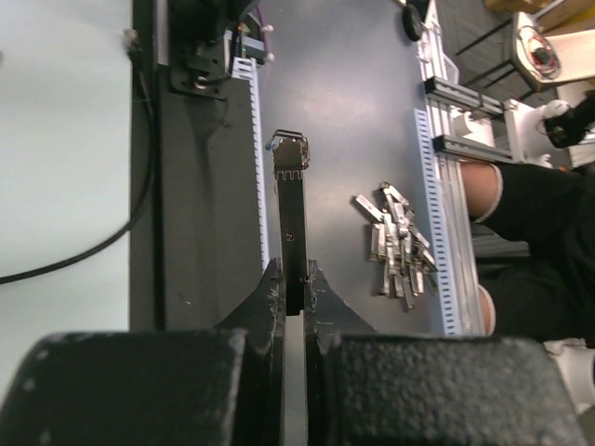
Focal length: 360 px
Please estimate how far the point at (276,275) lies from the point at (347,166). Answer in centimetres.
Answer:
That's roughly 45 cm.
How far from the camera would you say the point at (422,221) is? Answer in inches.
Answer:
Approximately 25 in.
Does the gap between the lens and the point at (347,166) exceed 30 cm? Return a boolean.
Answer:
True
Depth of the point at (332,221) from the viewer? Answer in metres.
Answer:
Looks like 0.52 m.
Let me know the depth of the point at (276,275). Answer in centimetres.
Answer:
The point at (276,275) sits about 13 cm away.
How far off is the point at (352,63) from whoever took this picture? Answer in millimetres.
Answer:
Roughly 605 mm.
